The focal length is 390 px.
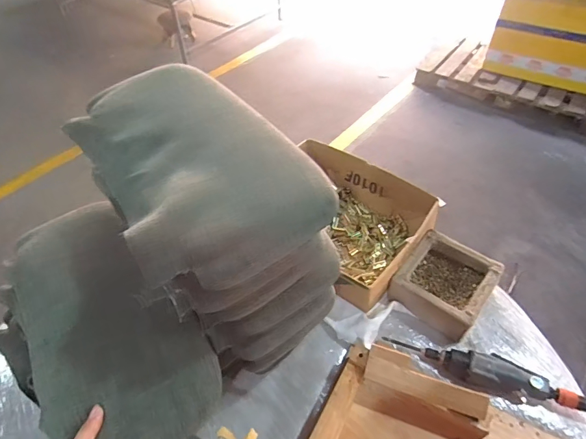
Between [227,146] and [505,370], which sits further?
[505,370]

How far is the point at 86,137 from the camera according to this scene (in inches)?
23.20

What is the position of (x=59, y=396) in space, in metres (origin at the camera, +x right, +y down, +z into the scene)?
(-0.308, 0.234, 0.521)

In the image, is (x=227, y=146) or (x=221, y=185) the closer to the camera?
(x=221, y=185)

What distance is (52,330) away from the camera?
57.3 centimetres

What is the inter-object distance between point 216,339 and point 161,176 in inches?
9.86

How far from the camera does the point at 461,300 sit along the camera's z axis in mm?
786

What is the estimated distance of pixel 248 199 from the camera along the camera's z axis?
44.6 centimetres

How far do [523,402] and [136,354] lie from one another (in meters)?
0.637

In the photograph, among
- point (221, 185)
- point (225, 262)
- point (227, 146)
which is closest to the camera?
point (225, 262)

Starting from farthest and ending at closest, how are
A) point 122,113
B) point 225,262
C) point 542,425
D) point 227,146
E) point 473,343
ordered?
1. point 473,343
2. point 542,425
3. point 122,113
4. point 227,146
5. point 225,262

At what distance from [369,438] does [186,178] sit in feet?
1.683

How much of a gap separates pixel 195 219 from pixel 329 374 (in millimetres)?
453

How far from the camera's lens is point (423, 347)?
29.42 inches

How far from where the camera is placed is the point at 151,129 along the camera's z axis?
22.49 inches

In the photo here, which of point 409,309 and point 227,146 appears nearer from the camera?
point 227,146

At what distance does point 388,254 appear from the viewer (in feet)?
2.864

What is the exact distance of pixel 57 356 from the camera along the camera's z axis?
1.817 ft

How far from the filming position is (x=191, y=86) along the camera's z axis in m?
0.623

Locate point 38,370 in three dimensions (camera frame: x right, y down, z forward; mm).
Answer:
(-358, 212, 554)

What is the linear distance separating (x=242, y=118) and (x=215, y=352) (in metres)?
0.340

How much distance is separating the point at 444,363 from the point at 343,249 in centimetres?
32.0

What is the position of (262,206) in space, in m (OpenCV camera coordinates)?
(-0.033, -0.014, 0.436)
